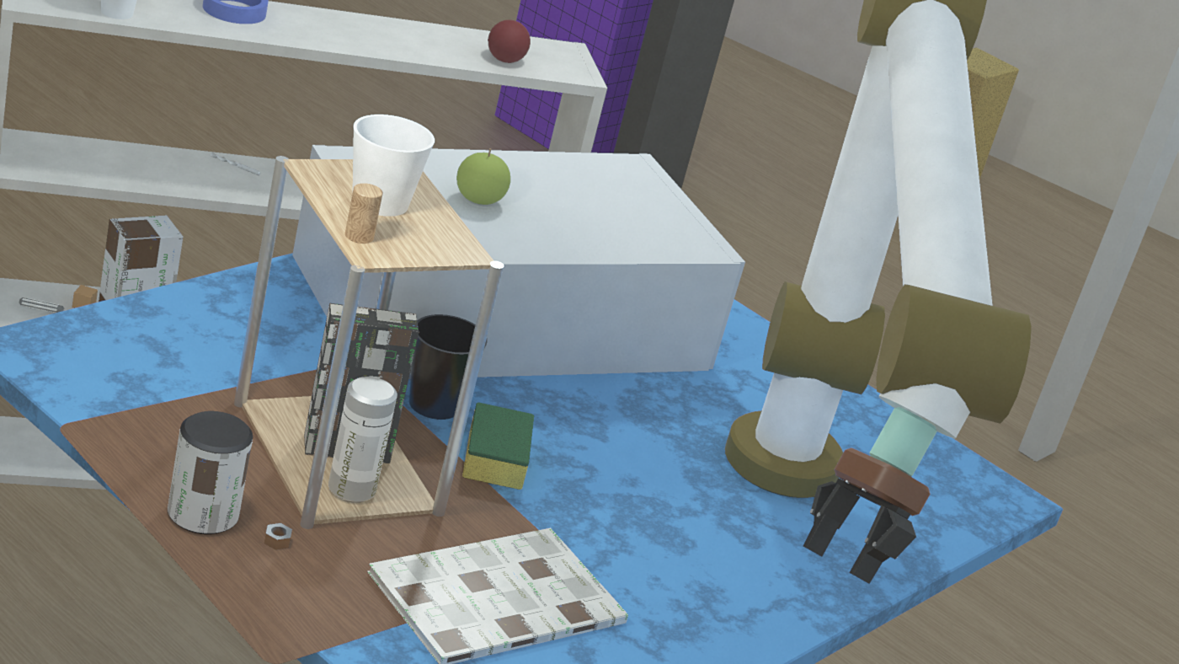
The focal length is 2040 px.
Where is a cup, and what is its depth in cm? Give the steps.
Pixel: (440, 365)
Endpoints: (424, 415), (448, 315)
Size in pixels = √((448 - 424)² + (415 - 315)²) = 103 px
Real size ≈ 12.3 cm
Depth = focal length × real size / size in pixels = 2040 × 12.3 / 103 = 243.6 cm
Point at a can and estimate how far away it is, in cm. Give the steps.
Pixel: (210, 472)
Endpoints: (199, 533), (219, 412)
Size in pixels = √((219 - 199)² + (533 - 412)²) = 123 px
Real size ≈ 12.7 cm
Depth = focal length × real size / size in pixels = 2040 × 12.7 / 123 = 210.6 cm
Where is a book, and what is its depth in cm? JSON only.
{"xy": [496, 596], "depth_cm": 212.0}
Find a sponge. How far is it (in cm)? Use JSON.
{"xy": [498, 446], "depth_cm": 231.5}
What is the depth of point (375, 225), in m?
2.06
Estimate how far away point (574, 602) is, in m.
2.14
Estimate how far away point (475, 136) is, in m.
4.94
